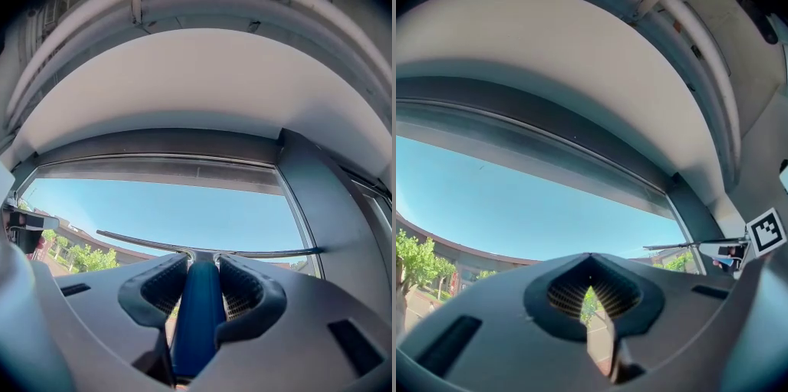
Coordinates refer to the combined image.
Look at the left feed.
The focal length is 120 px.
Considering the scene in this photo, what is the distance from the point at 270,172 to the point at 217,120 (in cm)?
24.8

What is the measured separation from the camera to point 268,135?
1.029 feet

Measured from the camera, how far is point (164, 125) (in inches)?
13.90

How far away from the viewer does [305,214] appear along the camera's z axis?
0.192 metres

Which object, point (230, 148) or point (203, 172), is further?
point (203, 172)

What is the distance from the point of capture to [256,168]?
35.6 centimetres

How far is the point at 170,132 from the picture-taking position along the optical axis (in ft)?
1.185

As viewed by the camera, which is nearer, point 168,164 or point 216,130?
point 216,130

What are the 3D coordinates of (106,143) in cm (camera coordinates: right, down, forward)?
(-37.0, -21.5, 39.3)

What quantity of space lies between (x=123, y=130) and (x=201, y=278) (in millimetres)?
520

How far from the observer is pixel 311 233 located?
0.545 feet

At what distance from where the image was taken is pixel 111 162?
429 mm

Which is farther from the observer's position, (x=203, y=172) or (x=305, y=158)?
(x=203, y=172)

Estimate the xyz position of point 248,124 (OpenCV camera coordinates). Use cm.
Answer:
(16.1, -22.8, 30.6)

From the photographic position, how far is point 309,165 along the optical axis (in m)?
0.193

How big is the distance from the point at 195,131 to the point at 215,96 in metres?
0.124

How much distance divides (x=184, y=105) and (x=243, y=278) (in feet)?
1.342
